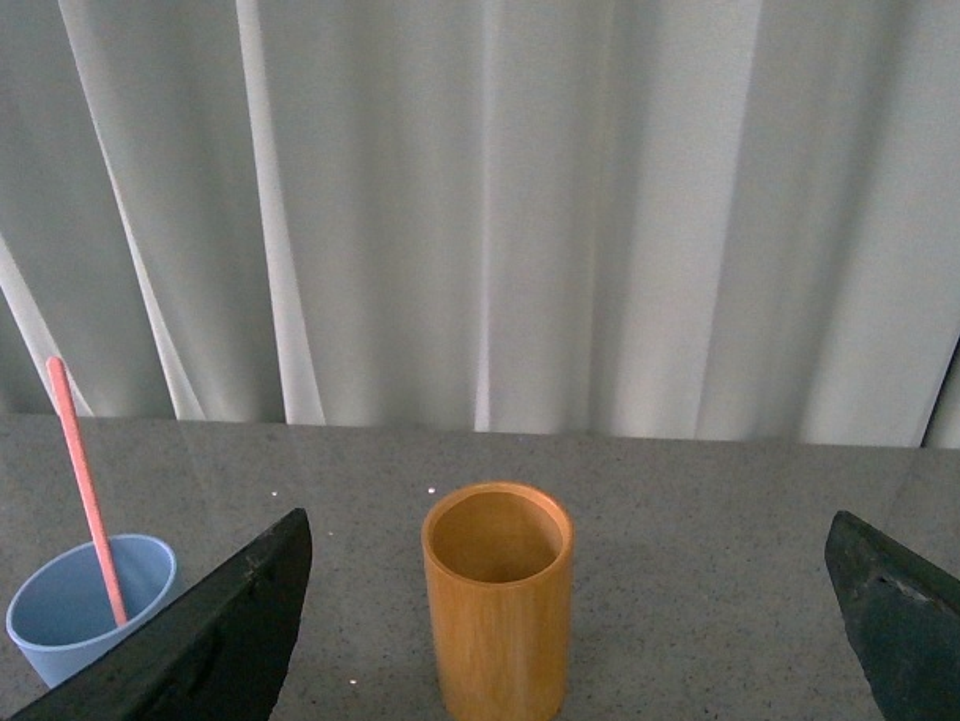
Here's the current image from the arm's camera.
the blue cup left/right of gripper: Left.
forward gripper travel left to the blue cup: 6.5 inches.
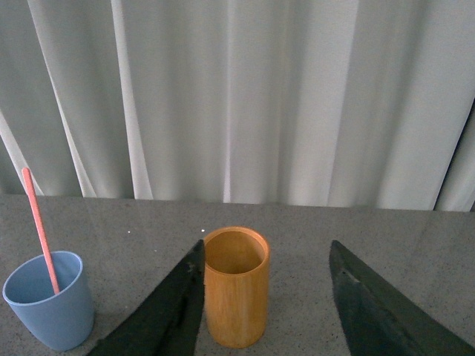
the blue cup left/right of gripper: Left.
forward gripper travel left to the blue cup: 5.1 inches.
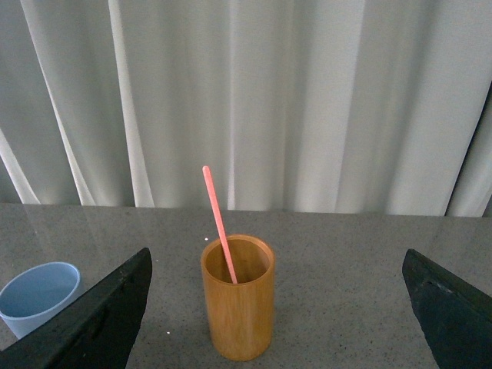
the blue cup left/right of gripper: Left.
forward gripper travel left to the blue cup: 7.0 inches.
